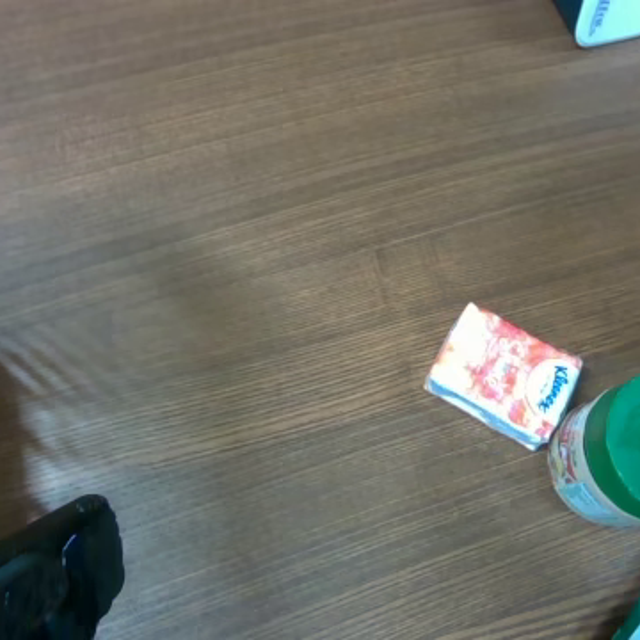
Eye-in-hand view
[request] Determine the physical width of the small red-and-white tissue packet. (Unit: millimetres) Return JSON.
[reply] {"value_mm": 74}
